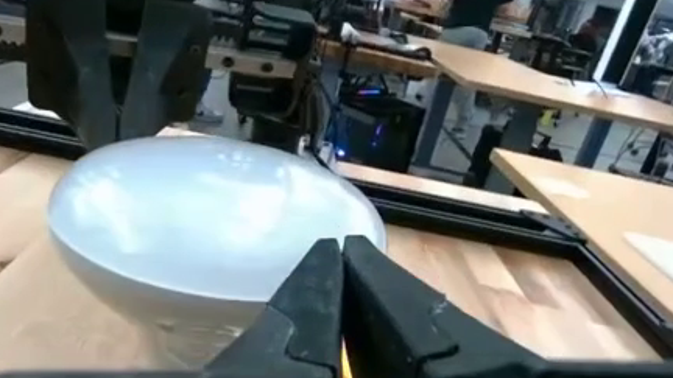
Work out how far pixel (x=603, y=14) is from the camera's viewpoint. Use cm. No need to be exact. Estimated at 402 cm.
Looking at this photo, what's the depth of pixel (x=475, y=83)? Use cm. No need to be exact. Somewhere near 166 cm.
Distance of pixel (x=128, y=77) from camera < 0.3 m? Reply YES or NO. YES
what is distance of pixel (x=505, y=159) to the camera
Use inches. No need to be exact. Maybe 38 in.
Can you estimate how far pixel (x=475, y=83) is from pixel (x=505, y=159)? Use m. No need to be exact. Looks like 0.76 m.
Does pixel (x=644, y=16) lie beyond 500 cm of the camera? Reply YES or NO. NO
